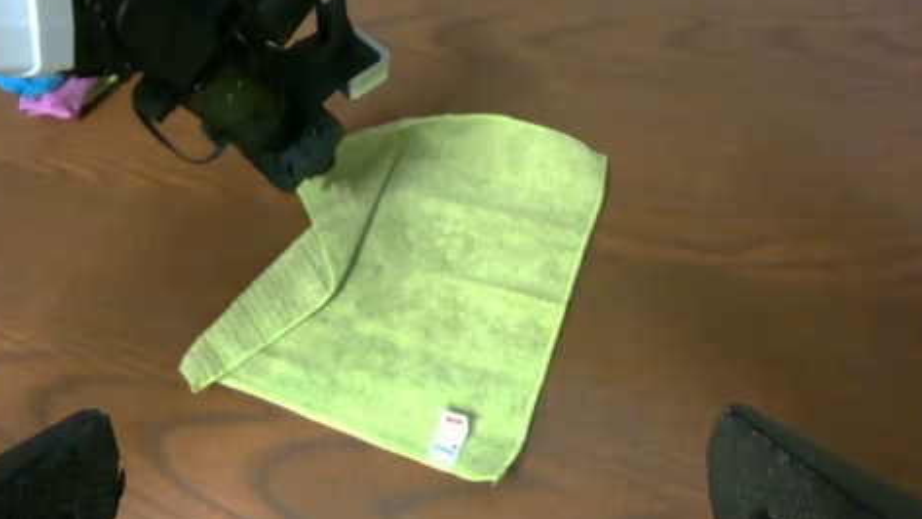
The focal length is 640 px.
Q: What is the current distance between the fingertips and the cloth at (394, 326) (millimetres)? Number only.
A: 400
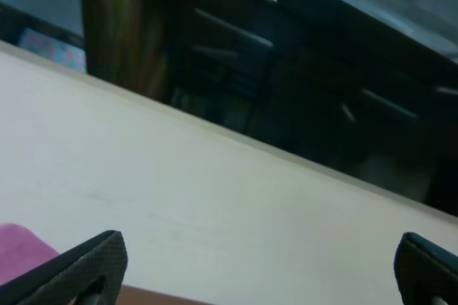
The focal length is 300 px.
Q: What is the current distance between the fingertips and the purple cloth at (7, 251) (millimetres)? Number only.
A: 435
